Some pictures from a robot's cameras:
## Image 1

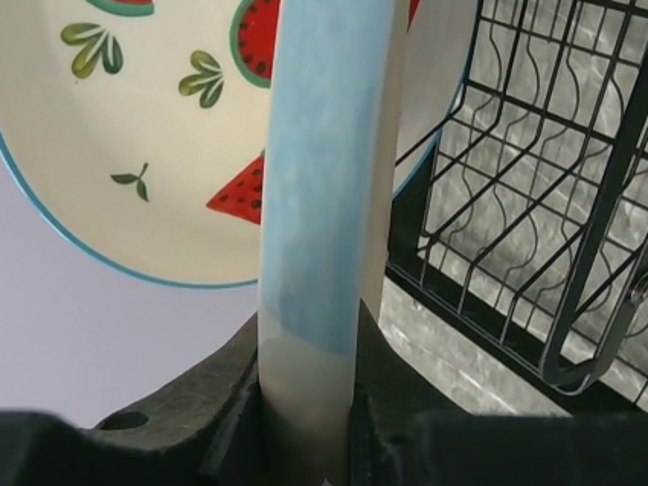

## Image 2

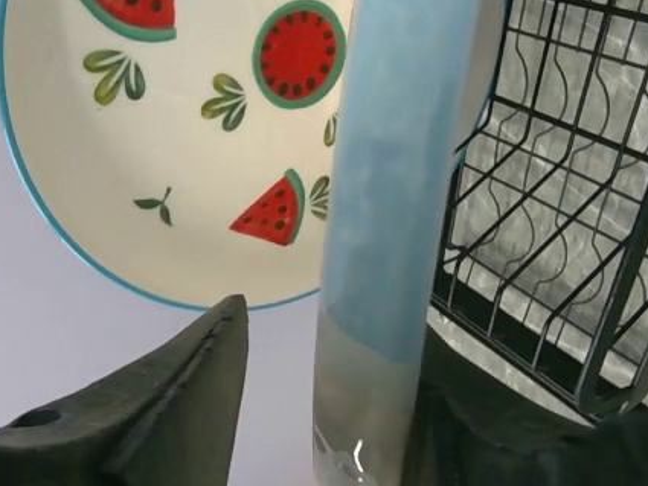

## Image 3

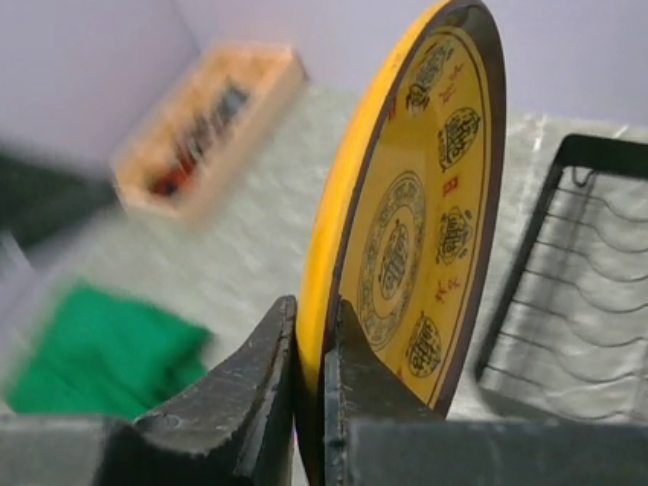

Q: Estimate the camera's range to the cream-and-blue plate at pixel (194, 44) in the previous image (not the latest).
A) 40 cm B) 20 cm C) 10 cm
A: B) 20 cm
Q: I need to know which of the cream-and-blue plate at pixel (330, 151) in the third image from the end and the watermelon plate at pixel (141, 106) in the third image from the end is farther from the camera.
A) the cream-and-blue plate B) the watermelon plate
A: B) the watermelon plate
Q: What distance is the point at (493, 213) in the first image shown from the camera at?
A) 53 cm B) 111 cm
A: A) 53 cm
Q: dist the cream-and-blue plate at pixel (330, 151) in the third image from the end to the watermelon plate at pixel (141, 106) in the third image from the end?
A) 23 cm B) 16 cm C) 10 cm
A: B) 16 cm
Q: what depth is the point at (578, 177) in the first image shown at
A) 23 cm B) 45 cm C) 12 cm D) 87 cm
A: B) 45 cm
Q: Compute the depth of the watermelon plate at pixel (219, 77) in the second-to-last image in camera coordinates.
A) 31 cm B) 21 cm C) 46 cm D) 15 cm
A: B) 21 cm
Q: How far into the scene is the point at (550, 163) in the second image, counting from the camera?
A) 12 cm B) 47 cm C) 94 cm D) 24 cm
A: B) 47 cm
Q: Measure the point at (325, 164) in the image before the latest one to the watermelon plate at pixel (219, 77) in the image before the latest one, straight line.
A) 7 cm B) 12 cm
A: A) 7 cm
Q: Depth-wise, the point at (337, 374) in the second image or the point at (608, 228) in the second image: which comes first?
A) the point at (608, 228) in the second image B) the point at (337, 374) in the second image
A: B) the point at (337, 374) in the second image
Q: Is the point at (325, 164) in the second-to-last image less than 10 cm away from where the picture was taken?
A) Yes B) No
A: B) No
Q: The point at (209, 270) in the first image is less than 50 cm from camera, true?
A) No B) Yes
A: B) Yes
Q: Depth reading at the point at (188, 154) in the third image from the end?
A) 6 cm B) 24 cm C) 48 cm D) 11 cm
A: B) 24 cm
